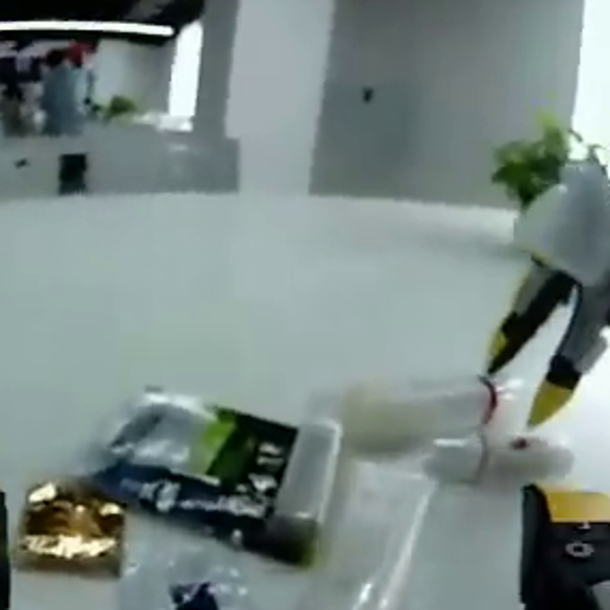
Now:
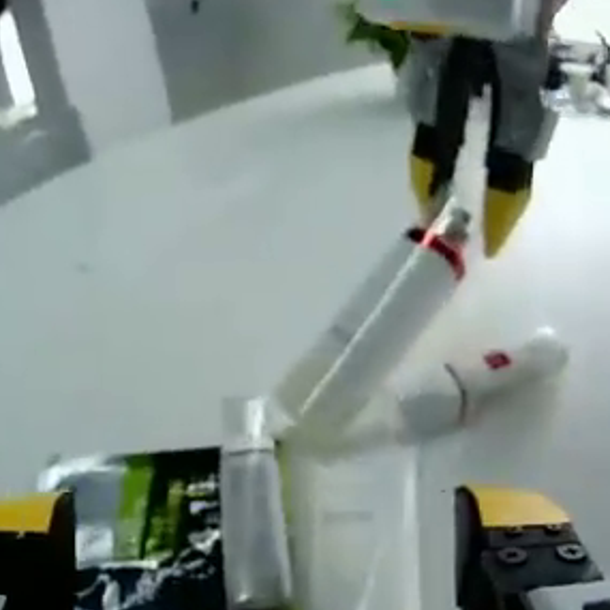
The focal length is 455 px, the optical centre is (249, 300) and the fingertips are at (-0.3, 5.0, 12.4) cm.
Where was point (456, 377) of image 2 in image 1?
[484, 442]
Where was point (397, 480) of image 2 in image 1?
[418, 493]
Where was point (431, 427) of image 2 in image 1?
[453, 469]
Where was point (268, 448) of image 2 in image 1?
[339, 431]
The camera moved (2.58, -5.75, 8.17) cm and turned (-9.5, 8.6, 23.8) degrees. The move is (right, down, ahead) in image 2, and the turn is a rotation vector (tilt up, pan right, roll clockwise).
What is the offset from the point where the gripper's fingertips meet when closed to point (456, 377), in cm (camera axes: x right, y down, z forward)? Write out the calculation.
Match in image 1: (484, 442)
Lens distortion: noticeable, but triangulation still works here
Corrected for the turn = (484, 442) rotated by (9.5, -8.6, -23.8) degrees = (420, 275)
Disparity in y = 275 − 377 = -102 px
Pixels from centre = 275 − 300 = -25 px
Depth = (focal length × move down − pixels from centre × move ahead) ÷ disparity = (455 × (-5.75) − (-25) × 8.17) ÷ (-102) = (-2616.25 − (-204.25)) ÷ (-102) = -2412 ÷ (-102) = 23.6 cm
Right of the camera ≈ 11.8 cm
Down from the camera ≈ 4.4 cm
Offset = (right, down, depth) − fingertips = (11.8, 4.4, 23.6) − (-0.3, 5.0, 12.4) = (12.1, -0.6, 11.2) cm
Between the fingers? no
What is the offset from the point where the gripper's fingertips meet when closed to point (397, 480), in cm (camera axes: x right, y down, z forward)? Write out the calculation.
Match in image 1: (418, 493)
Lens distortion: noticeable, but triangulation still works here
Corrected for the turn = (418, 493) rotated by (9.5, -8.6, -23.8) degrees = (383, 342)
Disparity in y = 342 − 480 = -138 px
Pixels from centre = 342 − 300 = 42 px
Depth = (focal length × move down − pixels from centre × move ahead) ÷ disparity = (455 × (-5.75) − 42 × 8.17) ÷ (-138) = (-2616.25 − 343.14) ÷ (-138) = -2959.39 ÷ (-138) = 21.4 cm
Right of the camera ≈ 7.7 cm
Down from the camera ≈ 9.3 cm
Offset = (right, down, depth) − fingertips = (7.7, 9.3, 21.4) − (-0.3, 5.0, 12.4) = (8.0, 4.3, 9.0) cm
Between the fingers? no
